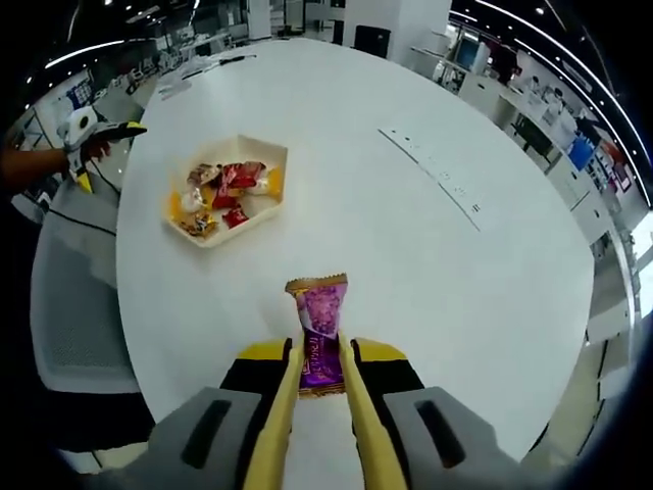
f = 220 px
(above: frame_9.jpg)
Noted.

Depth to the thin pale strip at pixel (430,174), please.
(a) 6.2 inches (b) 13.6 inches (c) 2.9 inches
(b) 13.6 inches
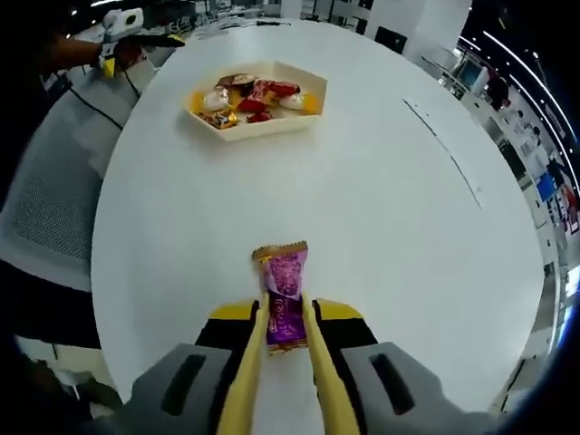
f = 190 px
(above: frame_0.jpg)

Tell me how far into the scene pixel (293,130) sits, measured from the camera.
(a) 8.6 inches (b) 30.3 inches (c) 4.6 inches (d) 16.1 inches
(a) 8.6 inches
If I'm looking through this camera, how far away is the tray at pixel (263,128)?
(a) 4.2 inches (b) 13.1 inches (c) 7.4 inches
(c) 7.4 inches
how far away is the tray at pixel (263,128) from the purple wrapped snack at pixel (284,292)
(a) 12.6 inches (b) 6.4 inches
(b) 6.4 inches
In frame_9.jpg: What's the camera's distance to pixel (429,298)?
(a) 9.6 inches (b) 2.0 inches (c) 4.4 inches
(a) 9.6 inches
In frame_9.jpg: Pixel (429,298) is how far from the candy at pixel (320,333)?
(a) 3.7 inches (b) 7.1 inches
(b) 7.1 inches
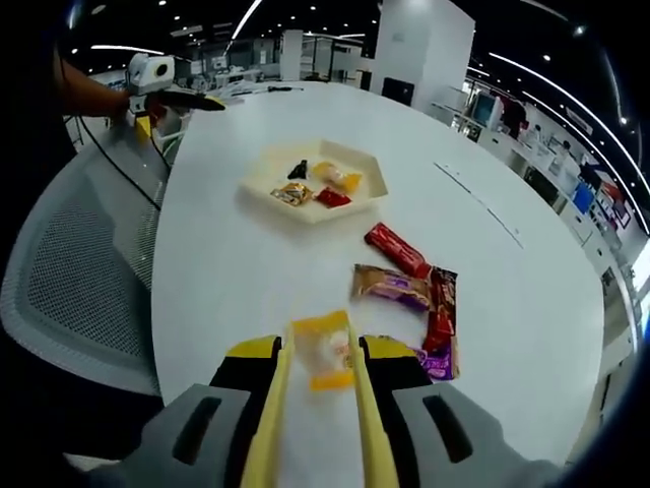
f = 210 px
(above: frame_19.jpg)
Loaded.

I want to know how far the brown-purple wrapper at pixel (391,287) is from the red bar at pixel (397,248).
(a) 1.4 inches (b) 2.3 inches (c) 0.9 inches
(b) 2.3 inches
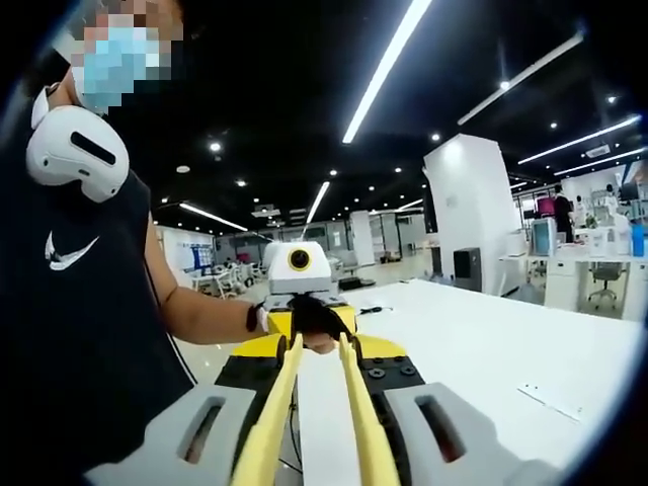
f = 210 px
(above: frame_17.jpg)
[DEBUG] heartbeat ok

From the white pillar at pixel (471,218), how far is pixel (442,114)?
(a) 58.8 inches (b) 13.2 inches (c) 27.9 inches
(a) 58.8 inches
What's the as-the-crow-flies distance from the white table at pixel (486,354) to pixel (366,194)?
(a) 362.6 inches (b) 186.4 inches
(b) 186.4 inches
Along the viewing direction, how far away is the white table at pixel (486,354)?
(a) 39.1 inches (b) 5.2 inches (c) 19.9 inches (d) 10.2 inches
(c) 19.9 inches
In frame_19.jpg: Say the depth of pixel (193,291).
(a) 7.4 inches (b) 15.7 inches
(a) 7.4 inches
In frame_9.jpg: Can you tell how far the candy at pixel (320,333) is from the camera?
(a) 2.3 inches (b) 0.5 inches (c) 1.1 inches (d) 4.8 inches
(d) 4.8 inches
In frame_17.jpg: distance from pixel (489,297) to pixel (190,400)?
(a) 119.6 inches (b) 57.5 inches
(b) 57.5 inches
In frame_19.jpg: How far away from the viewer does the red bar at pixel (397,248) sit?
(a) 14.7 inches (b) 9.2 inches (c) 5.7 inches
(b) 9.2 inches
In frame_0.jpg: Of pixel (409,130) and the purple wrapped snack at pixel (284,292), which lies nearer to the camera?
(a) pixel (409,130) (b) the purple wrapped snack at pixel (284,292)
(b) the purple wrapped snack at pixel (284,292)
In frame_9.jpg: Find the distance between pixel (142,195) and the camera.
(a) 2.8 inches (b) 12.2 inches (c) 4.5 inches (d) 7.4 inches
(b) 12.2 inches
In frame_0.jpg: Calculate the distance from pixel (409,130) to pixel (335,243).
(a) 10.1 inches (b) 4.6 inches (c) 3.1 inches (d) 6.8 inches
(a) 10.1 inches
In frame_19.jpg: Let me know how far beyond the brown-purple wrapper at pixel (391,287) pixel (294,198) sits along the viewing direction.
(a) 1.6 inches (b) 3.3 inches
(b) 3.3 inches
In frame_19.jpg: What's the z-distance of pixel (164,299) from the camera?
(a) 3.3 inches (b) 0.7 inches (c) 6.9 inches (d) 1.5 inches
(c) 6.9 inches
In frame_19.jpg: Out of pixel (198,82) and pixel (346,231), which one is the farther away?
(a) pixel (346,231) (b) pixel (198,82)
(b) pixel (198,82)
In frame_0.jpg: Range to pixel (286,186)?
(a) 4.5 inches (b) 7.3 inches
(b) 7.3 inches
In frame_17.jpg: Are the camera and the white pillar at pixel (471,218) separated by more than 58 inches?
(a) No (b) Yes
(b) Yes
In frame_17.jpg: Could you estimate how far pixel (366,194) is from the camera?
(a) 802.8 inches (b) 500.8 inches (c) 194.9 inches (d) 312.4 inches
(c) 194.9 inches
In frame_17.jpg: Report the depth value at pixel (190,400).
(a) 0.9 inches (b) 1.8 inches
(b) 1.8 inches
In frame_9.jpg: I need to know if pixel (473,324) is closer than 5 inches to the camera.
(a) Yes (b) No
(b) No
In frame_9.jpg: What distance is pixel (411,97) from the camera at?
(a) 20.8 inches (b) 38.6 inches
(a) 20.8 inches
